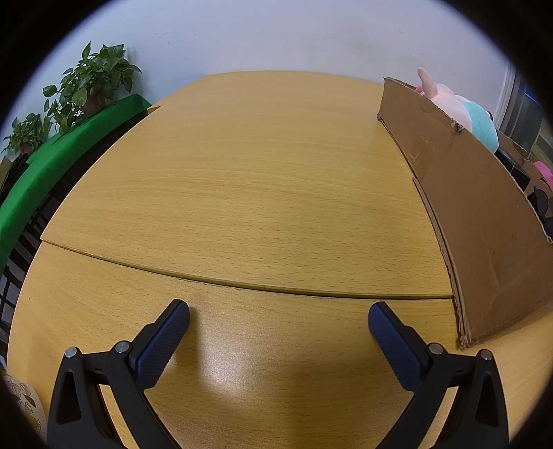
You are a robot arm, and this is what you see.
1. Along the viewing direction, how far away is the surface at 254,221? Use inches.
About 5.7in
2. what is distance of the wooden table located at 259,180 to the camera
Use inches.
About 6.8in
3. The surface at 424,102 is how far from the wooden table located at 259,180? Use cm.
About 17.9cm
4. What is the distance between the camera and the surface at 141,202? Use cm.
About 16.0cm
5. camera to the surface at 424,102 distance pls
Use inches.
About 5.2in
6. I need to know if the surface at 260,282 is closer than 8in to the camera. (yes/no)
Yes
